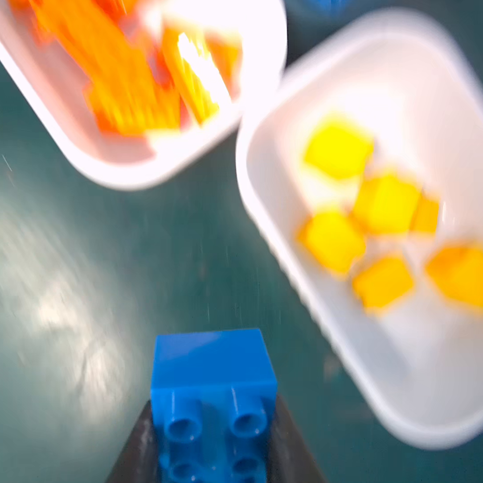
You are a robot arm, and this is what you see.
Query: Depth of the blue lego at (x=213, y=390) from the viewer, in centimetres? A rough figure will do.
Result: 8 cm
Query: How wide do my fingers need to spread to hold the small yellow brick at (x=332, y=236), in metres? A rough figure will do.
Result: 0.04 m
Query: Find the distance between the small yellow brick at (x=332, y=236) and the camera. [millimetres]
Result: 224 mm
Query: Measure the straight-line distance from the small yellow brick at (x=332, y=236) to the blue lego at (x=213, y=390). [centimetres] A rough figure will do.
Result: 18 cm
